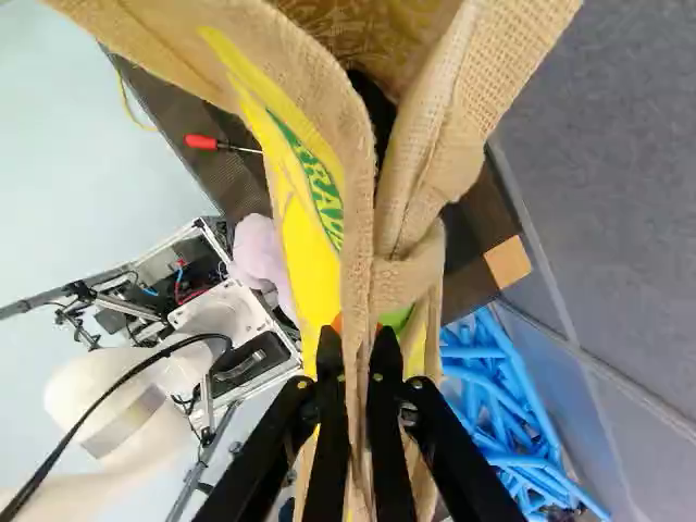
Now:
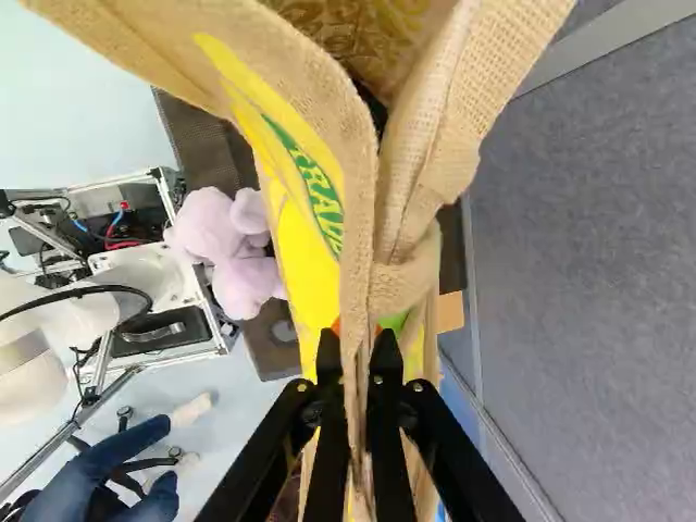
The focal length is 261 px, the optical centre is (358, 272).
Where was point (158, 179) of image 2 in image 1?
[202, 228]
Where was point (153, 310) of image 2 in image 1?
[234, 346]
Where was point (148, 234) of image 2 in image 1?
[207, 282]
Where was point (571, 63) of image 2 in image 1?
out of view
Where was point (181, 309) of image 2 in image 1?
[257, 337]
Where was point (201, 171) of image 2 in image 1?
[235, 206]
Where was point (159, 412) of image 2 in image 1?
hidden
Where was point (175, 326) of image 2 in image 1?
[257, 355]
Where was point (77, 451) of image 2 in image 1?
[204, 494]
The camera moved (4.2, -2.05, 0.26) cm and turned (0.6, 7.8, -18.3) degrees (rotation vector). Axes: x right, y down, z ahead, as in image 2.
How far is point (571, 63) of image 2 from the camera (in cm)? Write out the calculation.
Match in image 1: out of view, so can't triangulate
Depth by eye ≈ 30.9 cm
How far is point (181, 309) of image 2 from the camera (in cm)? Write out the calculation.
Match in image 1: (257, 337)
Lens distortion: small
Without the rotation = (257, 337) rotated by (-0.6, -7.8, 18.3) degrees = (196, 301)
Disparity in x = 196 − 181 = 15 px
Pixels from centre = 196 − 358 = -162 px
Depth = (focal length × move right − pixels from centre × move ahead) ÷ disparity = (261 × 4.2 − (-162) × 0.26) ÷ 15 = (1096.2 − (-42.12)) ÷ 15 = 1138.32 ÷ 15 = 75.9 cm
